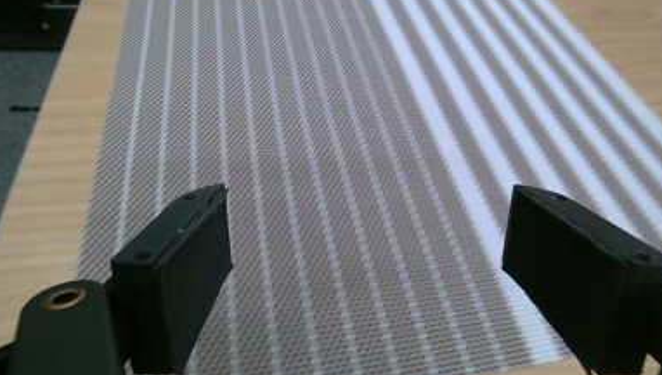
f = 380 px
- What is the depth value of the placemat located at (340, 151)? A rough figure will do. Don't use digits.
- one hundred seventy-four millimetres
- Give me the range from the camera to the spot at (623, 172). A rough figure will do. Don't use digits.
- one hundred ninety-two millimetres
- Find the depth of the spot at (188, 7). A rough figure will do. Don't use digits.
- two hundred twenty-two millimetres
- Quick one: depth of the spot at (90, 230)? A rough figure will do. Don't use digits.
- one hundred thirty-eight millimetres
- Distance from the spot at (428, 353) to the placemat located at (340, 151)? A rough figure will do. Don't use digits.
- ninety-one millimetres
- Find which of the spot at (428, 353) and the spot at (148, 54) lies farther from the camera.
- the spot at (148, 54)
- Please verify whether the lens is less than 100 millimetres from the spot at (512, 339). (yes/no)
- no
- If I'm looking through this camera, how far away is the spot at (385, 151)? A rough figure will do. Don't use digits.
- one hundred seventy-eight millimetres
